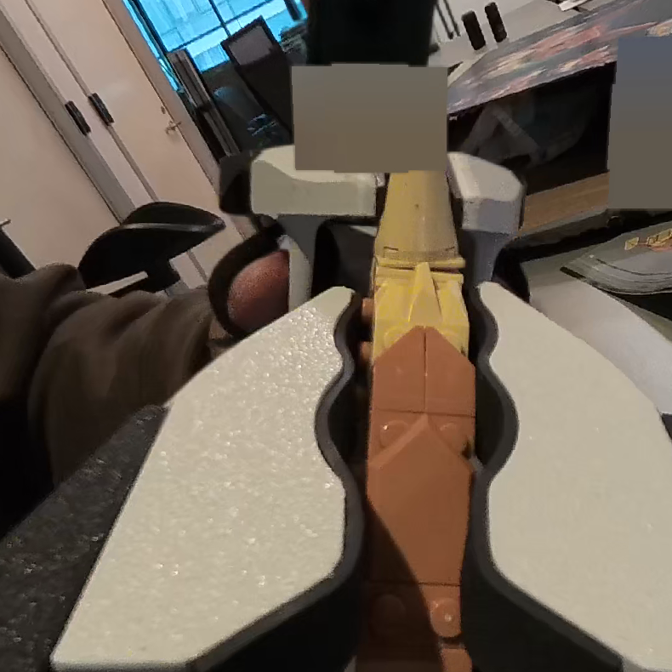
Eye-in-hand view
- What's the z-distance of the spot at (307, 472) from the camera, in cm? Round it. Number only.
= 9
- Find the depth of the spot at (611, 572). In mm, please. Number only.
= 70
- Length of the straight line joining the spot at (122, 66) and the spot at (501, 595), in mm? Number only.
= 4312
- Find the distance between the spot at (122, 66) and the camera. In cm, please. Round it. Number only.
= 394
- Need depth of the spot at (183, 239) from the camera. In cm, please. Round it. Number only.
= 54
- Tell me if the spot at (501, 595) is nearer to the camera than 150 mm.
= yes
